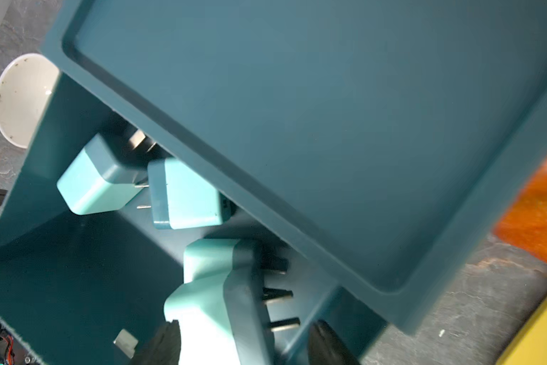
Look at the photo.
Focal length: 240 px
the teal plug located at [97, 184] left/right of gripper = left
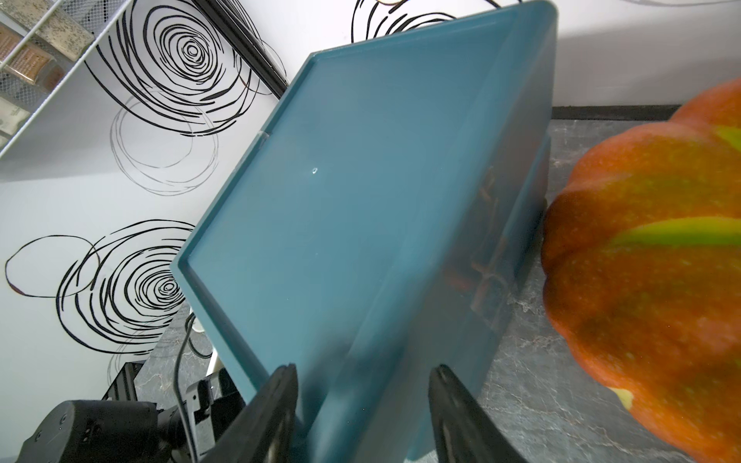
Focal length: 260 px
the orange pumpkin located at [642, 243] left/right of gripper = right
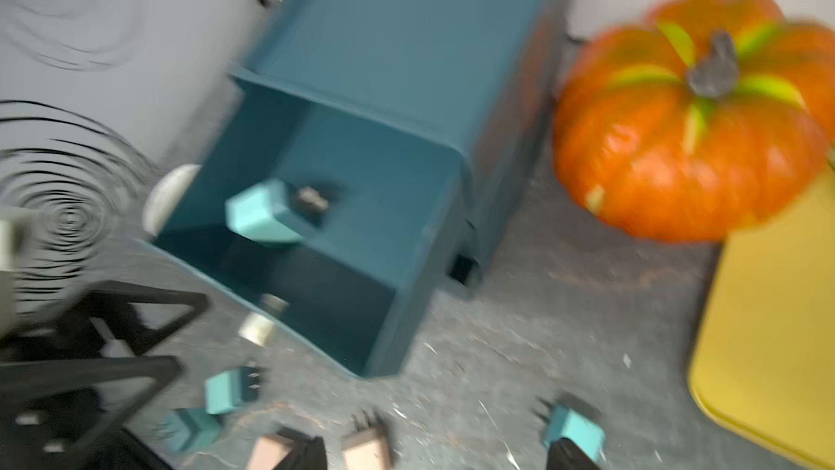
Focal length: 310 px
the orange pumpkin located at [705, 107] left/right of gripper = right
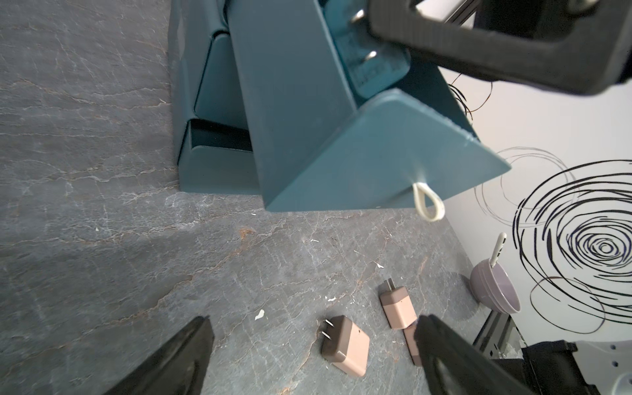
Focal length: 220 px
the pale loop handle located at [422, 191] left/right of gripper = right
